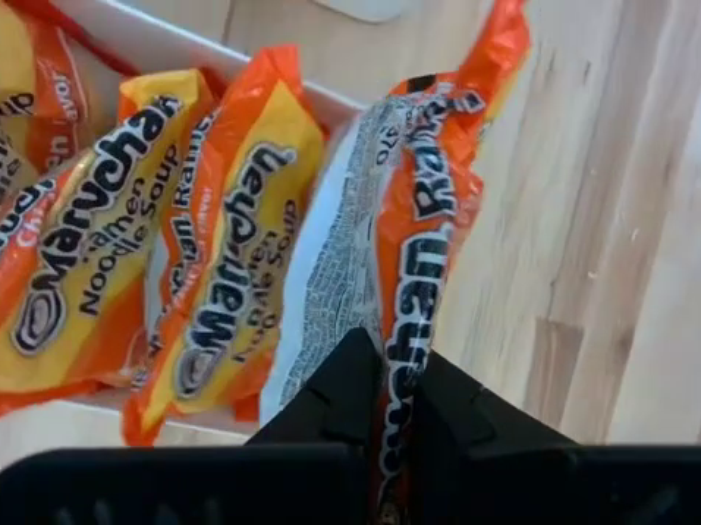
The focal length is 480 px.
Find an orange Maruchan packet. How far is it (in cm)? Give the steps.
Location: (230, 225)
Opposite edges: (187, 413), (275, 48)
Span in the image = √((275 - 187)² + (413 - 48)²) = 375 px
Physical span ≈ 12.2 cm
Distance = focal length · physical span / span in the image = 480 · 12.2 / 375 = 15.6 cm
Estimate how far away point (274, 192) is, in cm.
16.0
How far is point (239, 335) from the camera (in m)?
0.159
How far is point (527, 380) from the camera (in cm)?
30.1
